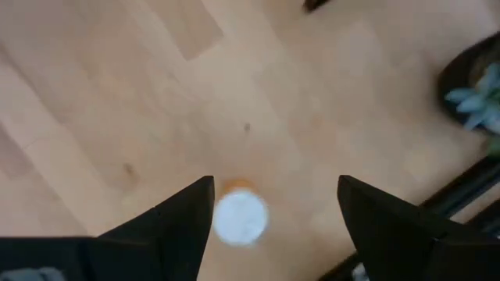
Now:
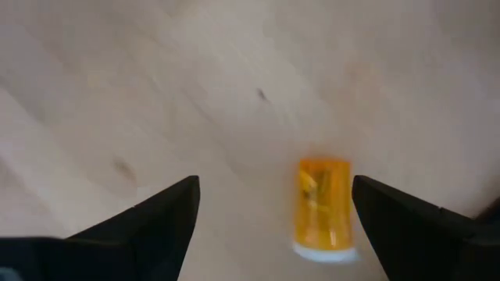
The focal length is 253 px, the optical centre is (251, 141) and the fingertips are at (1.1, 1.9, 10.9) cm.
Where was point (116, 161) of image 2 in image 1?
[125, 164]
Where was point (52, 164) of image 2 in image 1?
[70, 163]
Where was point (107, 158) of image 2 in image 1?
[117, 161]
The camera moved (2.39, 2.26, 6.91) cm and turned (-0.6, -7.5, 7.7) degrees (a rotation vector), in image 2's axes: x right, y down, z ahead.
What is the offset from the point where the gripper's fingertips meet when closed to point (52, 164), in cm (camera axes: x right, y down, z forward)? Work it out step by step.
Same point in image 1: (70, 163)
Lens distortion: small
Corrected for the turn = (70, 163) rotated by (0.6, 7.5, -7.7) degrees = (120, 179)
Disparity in x = 120 - 52 = 68 px
Pixels from centre = 120 - 251 = -131 px
Depth = (focal length * move right - pixels from centre * move ahead) / disparity = (253 * 2.39 - (-131) * 6.91) / 68 = (604.67 - (-905.21)) / 68 = 1509.88 / 68 = 22.2 cm
Right of the camera = (x - centre x) * depth / focal length = (52 - 251) * 22.2 / 253 = -17.5 cm
Down from the camera = (y - centre y) * depth / focal length = (164 - 141) * 22.2 / 253 = 2.0 cm
Offset = (right, down, depth) - fingertips = (-17.5, 2.0, 22.2) - (1.1, 1.9, 10.9) = (-18.6, 0.1, 11.3) cm
Is that point where the fingertips would close? no
